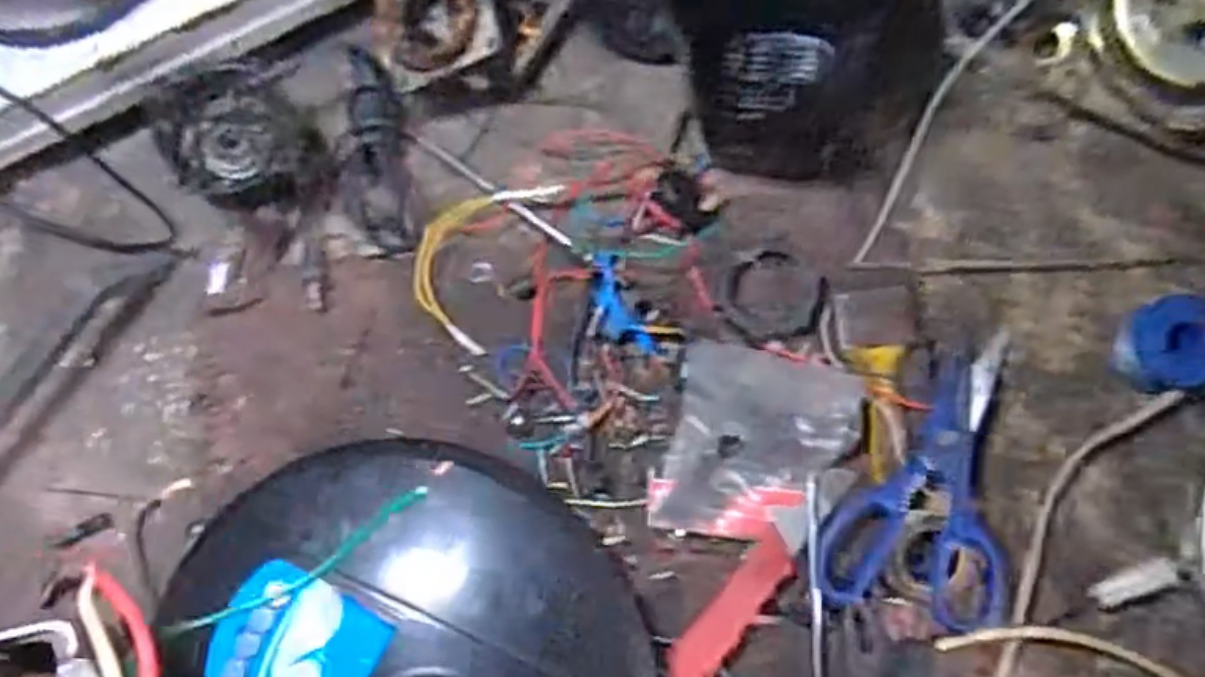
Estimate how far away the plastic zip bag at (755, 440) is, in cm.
56.7
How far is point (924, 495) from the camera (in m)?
0.543
